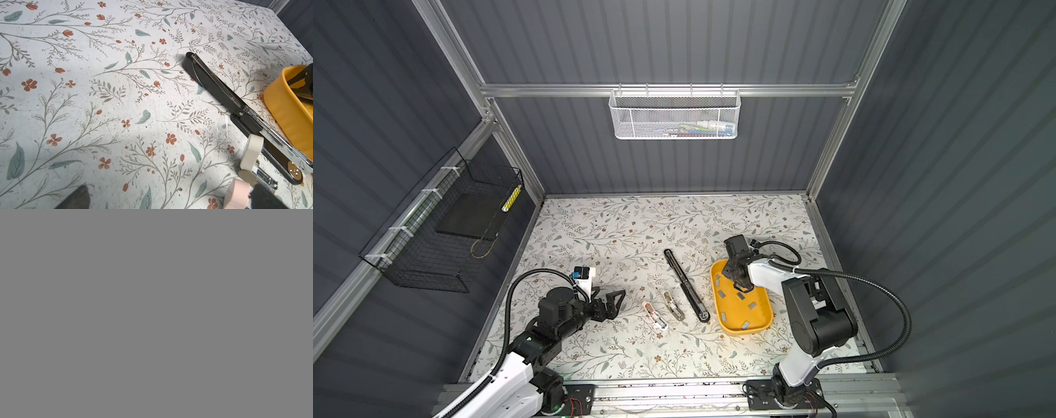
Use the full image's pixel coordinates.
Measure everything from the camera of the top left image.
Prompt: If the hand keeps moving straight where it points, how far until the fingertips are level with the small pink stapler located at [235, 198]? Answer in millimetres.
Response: 43mm

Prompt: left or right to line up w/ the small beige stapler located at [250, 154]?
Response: right

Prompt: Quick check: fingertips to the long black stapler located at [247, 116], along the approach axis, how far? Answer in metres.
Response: 0.18m

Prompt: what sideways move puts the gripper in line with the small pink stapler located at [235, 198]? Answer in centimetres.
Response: 7cm to the right

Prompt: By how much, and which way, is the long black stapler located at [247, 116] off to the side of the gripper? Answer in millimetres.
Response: 137mm to the right

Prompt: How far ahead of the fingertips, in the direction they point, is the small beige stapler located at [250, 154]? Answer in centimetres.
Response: 10cm

